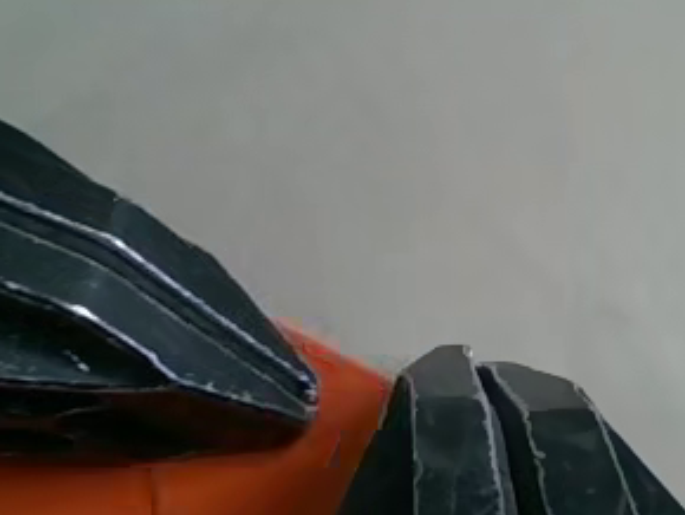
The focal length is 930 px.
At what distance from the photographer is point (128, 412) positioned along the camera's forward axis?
94mm

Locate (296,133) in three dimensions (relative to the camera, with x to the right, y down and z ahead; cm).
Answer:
(-0.6, -1.8, 13.6)

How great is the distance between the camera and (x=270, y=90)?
0.464 feet

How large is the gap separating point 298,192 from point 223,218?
11mm

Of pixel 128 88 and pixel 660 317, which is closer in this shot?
pixel 660 317

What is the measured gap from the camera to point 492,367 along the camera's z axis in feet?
0.304

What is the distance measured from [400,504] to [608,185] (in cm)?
7.5

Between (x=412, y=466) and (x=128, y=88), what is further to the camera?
(x=128, y=88)

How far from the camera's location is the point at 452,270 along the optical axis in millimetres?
121

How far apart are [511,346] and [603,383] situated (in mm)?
12

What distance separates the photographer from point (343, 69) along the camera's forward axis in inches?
5.68

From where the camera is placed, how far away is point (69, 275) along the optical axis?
3.46 inches

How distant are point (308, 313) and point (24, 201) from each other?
39 millimetres

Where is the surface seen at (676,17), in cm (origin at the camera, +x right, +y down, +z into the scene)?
(5.6, -4.0, 15.1)

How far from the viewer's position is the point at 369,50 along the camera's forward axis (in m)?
0.147

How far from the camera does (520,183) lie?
5.10 inches

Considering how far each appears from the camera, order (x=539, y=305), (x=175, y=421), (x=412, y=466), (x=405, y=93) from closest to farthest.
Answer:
(x=412, y=466), (x=175, y=421), (x=539, y=305), (x=405, y=93)

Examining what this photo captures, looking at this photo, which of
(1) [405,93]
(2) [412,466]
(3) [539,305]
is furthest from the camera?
(1) [405,93]

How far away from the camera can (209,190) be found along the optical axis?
0.129 meters

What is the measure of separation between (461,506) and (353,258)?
5.9cm

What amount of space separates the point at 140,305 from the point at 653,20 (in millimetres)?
102

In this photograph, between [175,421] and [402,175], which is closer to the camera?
[175,421]

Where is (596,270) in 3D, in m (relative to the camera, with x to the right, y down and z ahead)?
(0.034, 0.002, 0.120)
